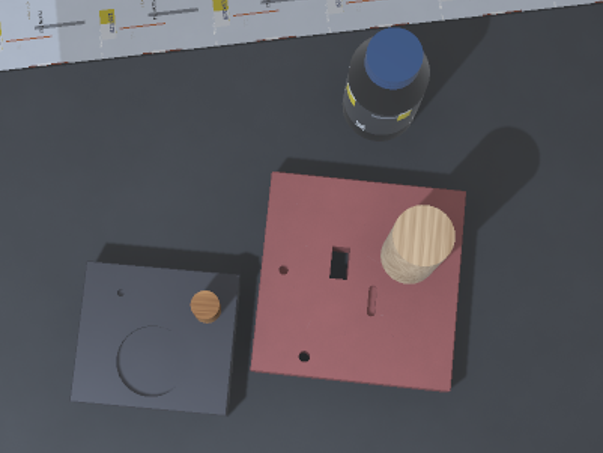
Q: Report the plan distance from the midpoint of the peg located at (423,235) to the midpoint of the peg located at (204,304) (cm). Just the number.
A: 12
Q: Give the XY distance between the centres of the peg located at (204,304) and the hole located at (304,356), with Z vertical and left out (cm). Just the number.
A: 6
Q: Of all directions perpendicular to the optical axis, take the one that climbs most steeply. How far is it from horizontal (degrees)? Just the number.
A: 11
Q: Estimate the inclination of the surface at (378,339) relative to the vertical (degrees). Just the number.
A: 90
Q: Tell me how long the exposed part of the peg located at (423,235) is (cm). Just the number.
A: 7
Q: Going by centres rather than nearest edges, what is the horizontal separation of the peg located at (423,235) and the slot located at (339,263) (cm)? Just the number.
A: 4
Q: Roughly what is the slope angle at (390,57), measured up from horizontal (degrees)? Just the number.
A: 0
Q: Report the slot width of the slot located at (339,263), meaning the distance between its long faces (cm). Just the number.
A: 1
